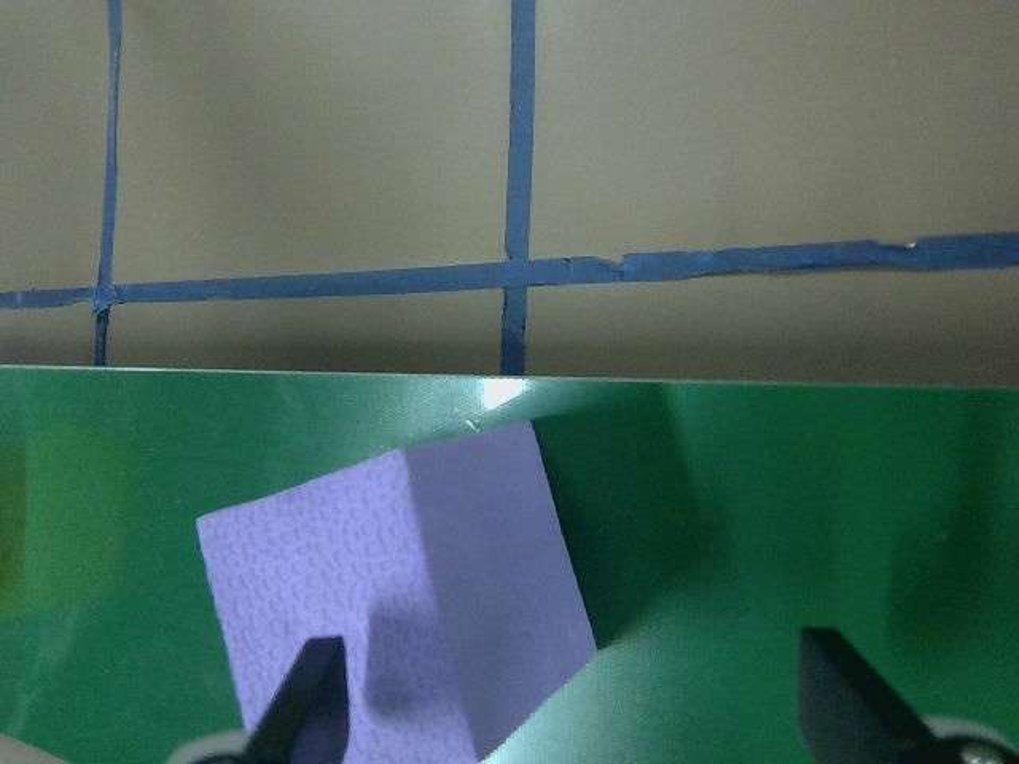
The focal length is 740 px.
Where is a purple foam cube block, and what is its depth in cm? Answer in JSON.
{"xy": [422, 553], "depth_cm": 14.7}
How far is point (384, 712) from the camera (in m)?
0.151
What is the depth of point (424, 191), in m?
0.298
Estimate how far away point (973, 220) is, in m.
0.210
